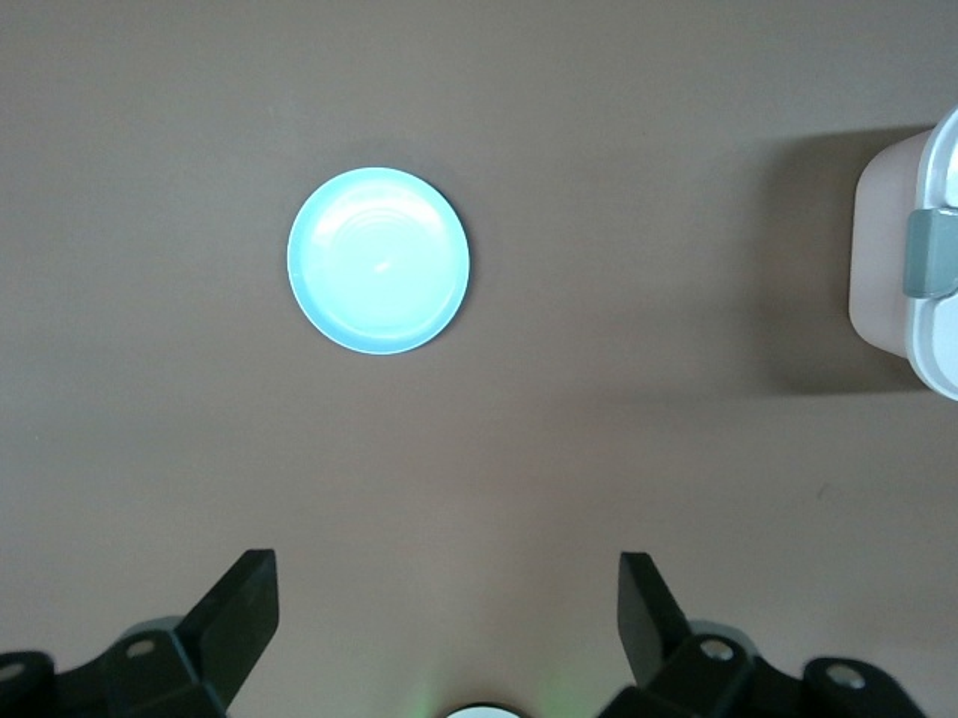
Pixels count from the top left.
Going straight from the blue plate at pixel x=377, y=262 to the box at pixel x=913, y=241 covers 45.6 cm.
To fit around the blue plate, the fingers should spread 18.6 cm.
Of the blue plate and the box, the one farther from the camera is the blue plate.
